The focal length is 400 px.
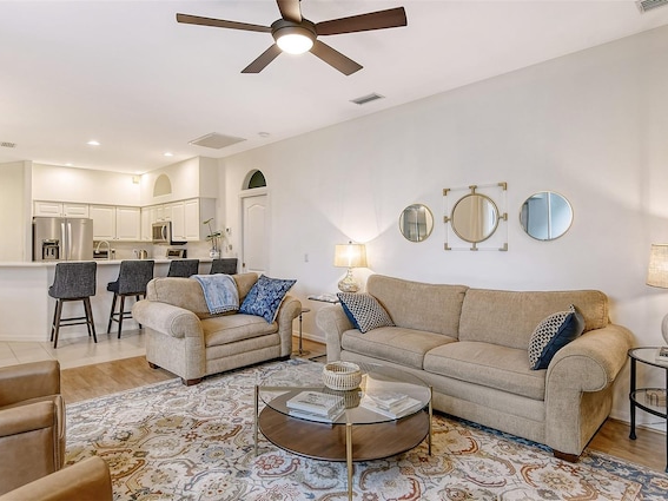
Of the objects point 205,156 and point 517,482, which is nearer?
point 517,482

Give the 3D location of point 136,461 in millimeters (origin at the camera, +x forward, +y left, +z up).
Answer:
(2275, 1147, -1221)

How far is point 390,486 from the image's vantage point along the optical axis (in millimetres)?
2091

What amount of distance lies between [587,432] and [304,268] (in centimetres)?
359

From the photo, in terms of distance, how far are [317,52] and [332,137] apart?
2.50 meters

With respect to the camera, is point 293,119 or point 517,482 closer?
point 517,482

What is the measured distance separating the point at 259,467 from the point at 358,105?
354 cm

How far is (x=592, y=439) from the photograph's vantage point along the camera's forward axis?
2.71 metres

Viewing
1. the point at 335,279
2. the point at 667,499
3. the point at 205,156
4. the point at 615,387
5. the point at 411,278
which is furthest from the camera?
the point at 205,156

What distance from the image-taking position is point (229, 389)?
3406mm

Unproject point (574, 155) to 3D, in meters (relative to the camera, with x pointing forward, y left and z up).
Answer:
(3.21, -1.88, 0.75)

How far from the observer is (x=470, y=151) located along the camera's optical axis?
3.77 m

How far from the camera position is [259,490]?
204 cm

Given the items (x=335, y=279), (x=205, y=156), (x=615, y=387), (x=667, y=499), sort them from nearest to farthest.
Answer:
(x=667, y=499)
(x=615, y=387)
(x=335, y=279)
(x=205, y=156)

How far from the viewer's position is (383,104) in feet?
14.1

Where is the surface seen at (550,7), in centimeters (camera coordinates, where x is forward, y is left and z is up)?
(260, -138, 155)

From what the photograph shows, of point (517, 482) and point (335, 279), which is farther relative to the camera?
point (335, 279)

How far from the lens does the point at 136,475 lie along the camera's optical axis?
214cm

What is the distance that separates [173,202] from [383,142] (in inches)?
177

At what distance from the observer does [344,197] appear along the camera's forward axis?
4.88 meters

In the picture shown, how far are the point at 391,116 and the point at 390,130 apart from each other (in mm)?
151

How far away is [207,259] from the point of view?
20.2 ft

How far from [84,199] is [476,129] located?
282 inches
